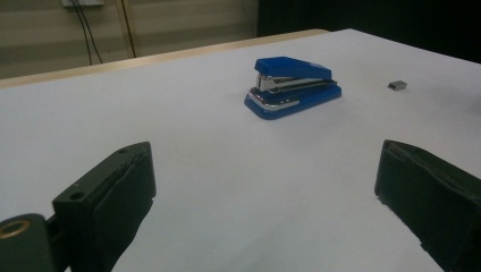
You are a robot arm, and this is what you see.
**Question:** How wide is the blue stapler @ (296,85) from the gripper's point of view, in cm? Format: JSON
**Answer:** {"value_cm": 6.9}

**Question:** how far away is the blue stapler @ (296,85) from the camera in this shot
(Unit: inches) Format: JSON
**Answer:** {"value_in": 12.0}

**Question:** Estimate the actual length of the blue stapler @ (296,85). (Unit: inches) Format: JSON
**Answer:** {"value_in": 4.4}

